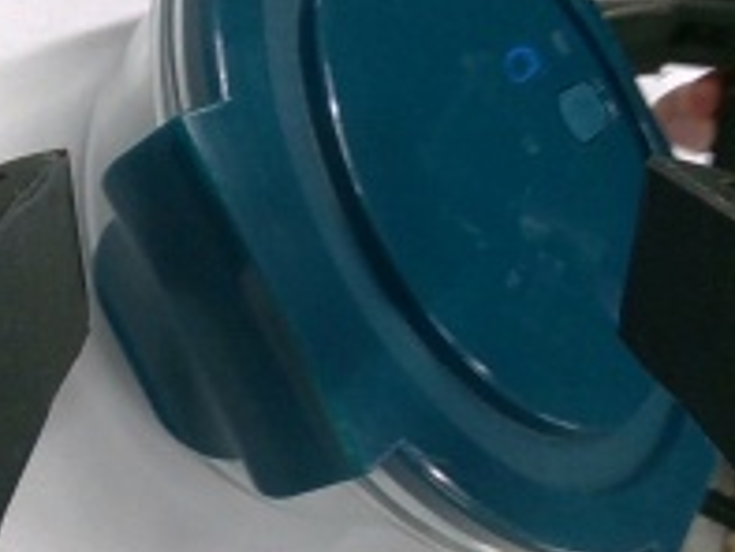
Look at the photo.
Along the camera's viewing axis, the spot at (9,87) is 6.2 inches out.
The segment joining the spot at (311,117) and the spot at (270,57) has a length of 0.4 inches.
Looking through the camera, the spot at (270,57) is about 4.5 inches away.
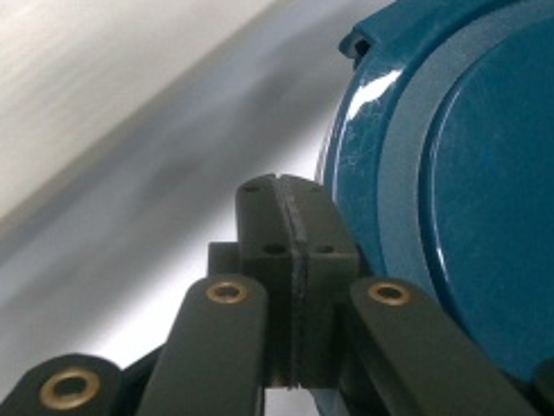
Along the camera's viewing axis, the spot at (41,152) is 6.1 inches out.
The segment joining the spot at (503,374) and the spot at (548,3) has a length of 3.7 inches.
Looking through the camera, the spot at (548,3) is about 4.7 inches away.
